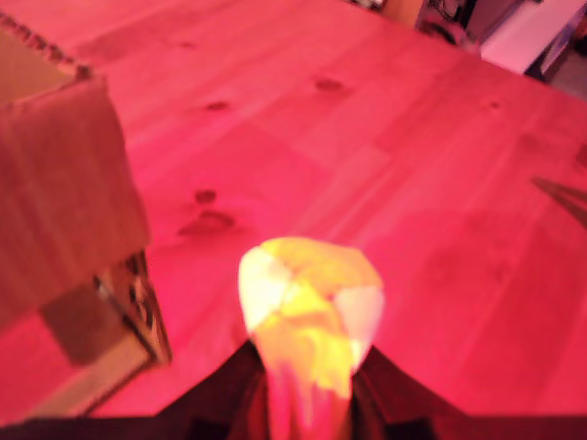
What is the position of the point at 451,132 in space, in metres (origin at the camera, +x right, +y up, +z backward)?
(0.136, 0.075, -0.397)

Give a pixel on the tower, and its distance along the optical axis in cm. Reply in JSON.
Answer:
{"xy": [46, 204], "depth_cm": 12.9}

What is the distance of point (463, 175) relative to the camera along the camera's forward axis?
1.188 feet

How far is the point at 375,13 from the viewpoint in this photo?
52.3 cm

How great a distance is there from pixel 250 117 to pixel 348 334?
314 mm

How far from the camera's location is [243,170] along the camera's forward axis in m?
0.345

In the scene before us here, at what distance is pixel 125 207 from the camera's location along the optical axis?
15.3 centimetres

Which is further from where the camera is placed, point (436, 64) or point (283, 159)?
point (436, 64)

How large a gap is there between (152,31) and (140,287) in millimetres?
346

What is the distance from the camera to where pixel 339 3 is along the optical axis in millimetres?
531

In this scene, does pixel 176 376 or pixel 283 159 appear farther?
pixel 283 159

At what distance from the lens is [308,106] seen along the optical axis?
15.83 inches

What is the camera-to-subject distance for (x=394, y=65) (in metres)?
0.457

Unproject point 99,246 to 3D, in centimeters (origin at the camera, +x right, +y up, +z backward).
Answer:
(-6.6, -0.9, -15.5)

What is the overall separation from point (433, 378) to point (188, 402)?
206mm

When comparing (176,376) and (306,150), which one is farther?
(306,150)

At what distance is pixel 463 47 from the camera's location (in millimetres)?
914

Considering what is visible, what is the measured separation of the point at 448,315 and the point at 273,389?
213 mm

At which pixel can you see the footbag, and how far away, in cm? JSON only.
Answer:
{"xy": [309, 315], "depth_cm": 9.6}
